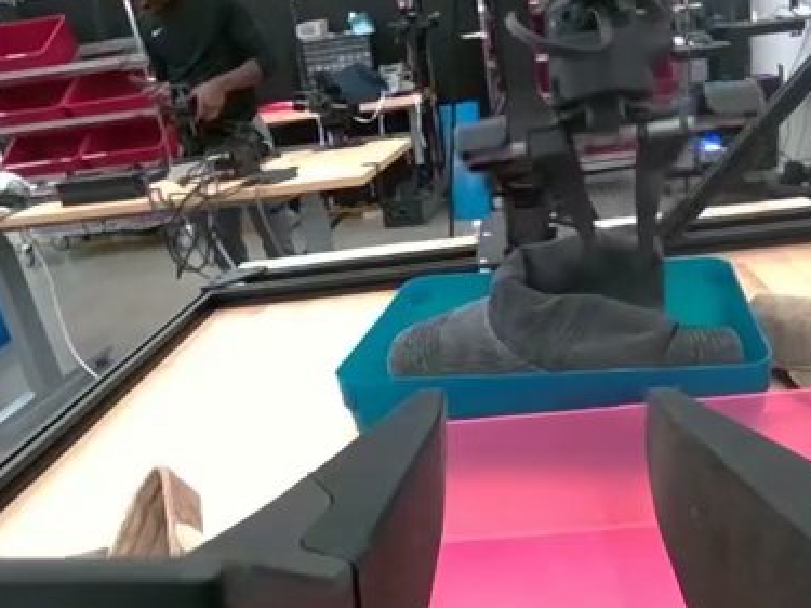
The forward distance from the fingertips along the gripper's axis to the grey hat at (569, 312) is 309 millimeters.
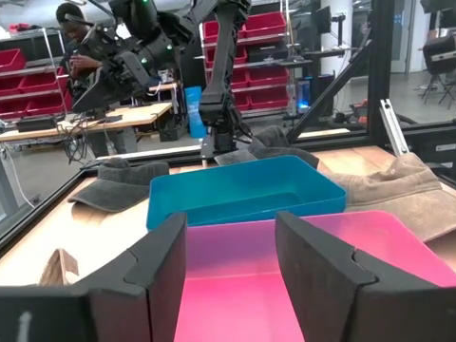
The forward distance from the fingertips along the gripper's axis to the red bin at (240, 304) is 167 millimeters.
